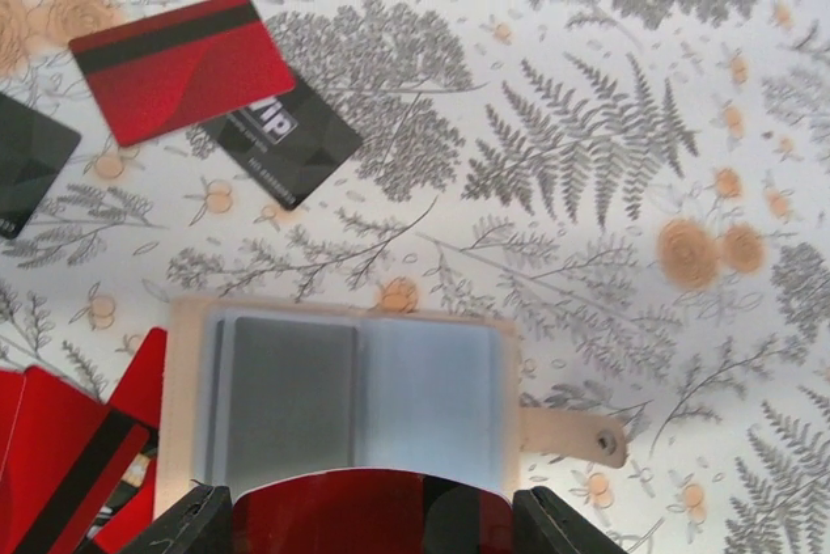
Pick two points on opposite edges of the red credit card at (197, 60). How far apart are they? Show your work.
Actual size ~ 8.5 cm
Edge pixels: (93, 95), (270, 37)
Size in pixels = sqrt((270 - 93)**2 + (95 - 37)**2) = 186 px
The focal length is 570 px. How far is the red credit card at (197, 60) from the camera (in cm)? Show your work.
Depth = focal length * actual size / size in pixels = 570 * 8.5 / 186 = 26.0 cm
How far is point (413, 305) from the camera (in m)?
0.27
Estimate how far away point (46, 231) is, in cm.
23.0
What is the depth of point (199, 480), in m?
0.22
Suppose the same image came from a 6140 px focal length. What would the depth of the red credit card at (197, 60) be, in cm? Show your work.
Depth = focal length * actual size / size in pixels = 6140 * 8.5 / 186 = 280.6 cm
